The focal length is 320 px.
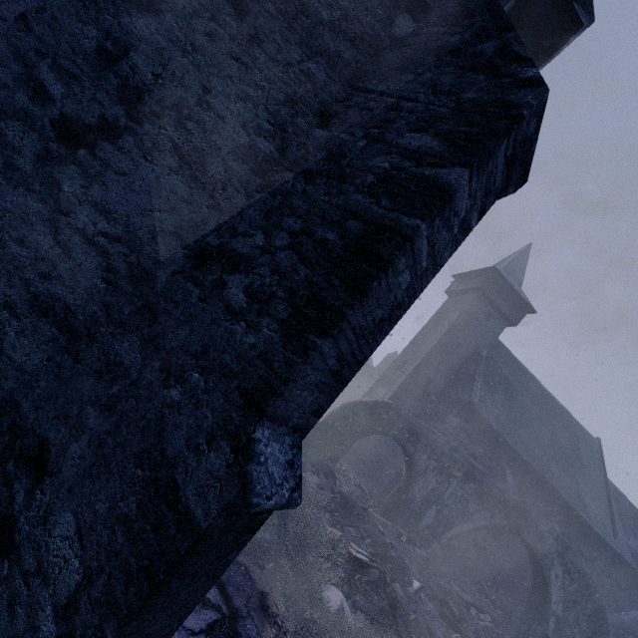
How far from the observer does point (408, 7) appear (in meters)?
2.80

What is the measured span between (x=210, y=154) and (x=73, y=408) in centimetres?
206

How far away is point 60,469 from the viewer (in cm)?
187

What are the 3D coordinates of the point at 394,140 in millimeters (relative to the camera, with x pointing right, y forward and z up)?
(526, 2229, 1250)

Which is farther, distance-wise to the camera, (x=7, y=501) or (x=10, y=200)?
(x=10, y=200)

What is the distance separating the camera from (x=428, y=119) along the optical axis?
7.22 feet

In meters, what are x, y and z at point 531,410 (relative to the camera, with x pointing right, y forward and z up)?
(13.92, 20.86, -5.96)

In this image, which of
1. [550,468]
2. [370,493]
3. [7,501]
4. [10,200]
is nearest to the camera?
[7,501]

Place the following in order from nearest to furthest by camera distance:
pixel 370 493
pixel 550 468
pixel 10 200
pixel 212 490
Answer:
pixel 212 490 < pixel 10 200 < pixel 370 493 < pixel 550 468

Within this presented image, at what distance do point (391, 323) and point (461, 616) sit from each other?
1168 centimetres

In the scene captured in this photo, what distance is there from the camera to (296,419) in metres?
1.92

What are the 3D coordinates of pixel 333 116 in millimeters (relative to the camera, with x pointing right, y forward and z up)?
(119, 2617, 1664)

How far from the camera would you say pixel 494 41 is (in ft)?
7.54

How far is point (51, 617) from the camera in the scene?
1.51 meters

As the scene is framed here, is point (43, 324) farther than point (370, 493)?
No

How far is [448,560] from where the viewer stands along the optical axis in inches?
508

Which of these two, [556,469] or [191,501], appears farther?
[556,469]

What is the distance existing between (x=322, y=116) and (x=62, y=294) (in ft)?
8.04

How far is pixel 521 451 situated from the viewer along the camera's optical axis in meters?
17.9

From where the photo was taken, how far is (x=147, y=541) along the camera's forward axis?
1.53 meters

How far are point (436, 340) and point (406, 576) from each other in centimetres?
1400

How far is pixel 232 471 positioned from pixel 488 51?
3183 mm

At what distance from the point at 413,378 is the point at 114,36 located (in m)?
19.6
